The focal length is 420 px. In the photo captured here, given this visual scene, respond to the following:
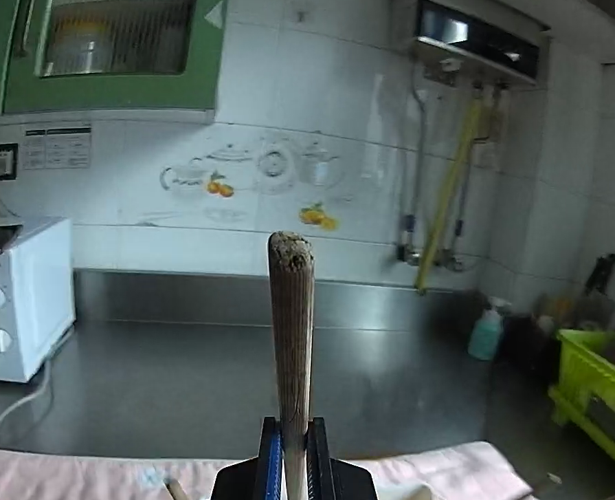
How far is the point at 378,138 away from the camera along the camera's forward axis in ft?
3.370

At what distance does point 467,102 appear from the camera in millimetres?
1045

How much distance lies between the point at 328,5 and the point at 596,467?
3.756 ft

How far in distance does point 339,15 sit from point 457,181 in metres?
0.523

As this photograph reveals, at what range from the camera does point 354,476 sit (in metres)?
0.084

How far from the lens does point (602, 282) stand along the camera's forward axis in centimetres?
95.4

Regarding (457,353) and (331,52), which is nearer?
(331,52)

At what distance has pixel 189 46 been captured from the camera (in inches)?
23.41

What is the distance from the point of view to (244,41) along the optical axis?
2.972 ft

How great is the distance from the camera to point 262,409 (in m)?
0.669

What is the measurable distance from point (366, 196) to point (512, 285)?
1.498 feet

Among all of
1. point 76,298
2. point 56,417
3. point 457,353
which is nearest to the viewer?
point 56,417

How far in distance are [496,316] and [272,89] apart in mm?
780

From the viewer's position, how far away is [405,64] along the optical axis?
99.2 cm

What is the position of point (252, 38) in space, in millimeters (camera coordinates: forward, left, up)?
(908, 123, 503)

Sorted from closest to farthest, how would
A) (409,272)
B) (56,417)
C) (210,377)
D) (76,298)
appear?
1. (56,417)
2. (210,377)
3. (76,298)
4. (409,272)

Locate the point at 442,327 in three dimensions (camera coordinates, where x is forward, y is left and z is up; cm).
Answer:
(116.8, -39.2, -21.3)

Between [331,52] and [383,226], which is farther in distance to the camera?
[383,226]

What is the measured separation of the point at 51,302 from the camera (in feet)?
2.393

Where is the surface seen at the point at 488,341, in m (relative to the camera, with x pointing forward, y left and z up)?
(1.003, -0.467, -0.221)

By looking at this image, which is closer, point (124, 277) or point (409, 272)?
point (124, 277)

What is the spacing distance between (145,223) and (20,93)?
18.19 inches

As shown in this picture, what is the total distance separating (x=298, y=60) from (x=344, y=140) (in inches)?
8.89
